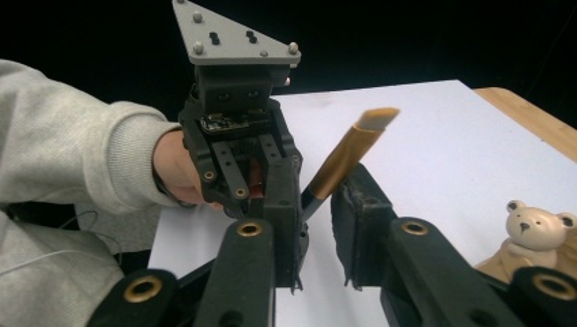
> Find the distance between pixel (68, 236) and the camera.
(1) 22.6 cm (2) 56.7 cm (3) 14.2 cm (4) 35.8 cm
4
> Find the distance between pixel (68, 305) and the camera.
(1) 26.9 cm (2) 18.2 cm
1
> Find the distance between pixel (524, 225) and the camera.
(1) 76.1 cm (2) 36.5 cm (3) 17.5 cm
3
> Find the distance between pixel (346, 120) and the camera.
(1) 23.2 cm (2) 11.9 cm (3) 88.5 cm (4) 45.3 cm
4
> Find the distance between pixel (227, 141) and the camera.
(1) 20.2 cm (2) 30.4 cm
1
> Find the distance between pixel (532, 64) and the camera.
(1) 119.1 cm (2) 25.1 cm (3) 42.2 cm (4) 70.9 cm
1
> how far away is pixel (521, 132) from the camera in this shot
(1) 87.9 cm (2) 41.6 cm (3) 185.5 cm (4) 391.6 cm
2
